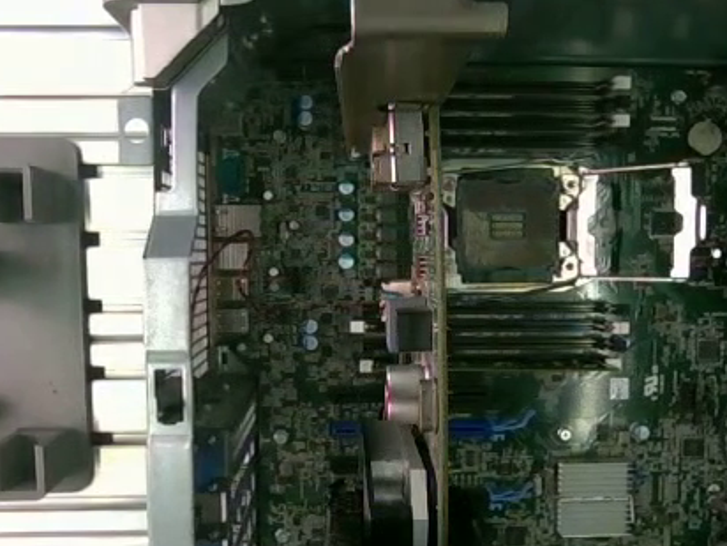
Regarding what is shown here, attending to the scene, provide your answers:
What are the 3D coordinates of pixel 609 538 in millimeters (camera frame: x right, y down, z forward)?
(145, 156, 401)

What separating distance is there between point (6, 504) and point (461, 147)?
1.120 ft

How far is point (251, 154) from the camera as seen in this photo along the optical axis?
39.1cm

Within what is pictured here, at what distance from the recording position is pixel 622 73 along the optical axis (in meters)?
0.390

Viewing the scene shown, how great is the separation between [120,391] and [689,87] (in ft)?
1.229

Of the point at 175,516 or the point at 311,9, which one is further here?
the point at 311,9

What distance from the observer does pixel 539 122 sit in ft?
1.289

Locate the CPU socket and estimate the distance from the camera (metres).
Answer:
(510, 221), 0.394 metres

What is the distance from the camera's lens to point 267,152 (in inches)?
15.42

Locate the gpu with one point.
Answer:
(420, 400)

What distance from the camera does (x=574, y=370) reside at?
395 millimetres

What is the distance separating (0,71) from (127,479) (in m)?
0.250

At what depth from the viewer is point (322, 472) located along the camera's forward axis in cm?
39.7

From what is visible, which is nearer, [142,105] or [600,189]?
[142,105]

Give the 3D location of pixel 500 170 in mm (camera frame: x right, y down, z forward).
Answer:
(77, -57, 394)

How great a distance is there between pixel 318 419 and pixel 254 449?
3.9cm

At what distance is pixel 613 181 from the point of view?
396mm

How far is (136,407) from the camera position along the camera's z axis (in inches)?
16.19
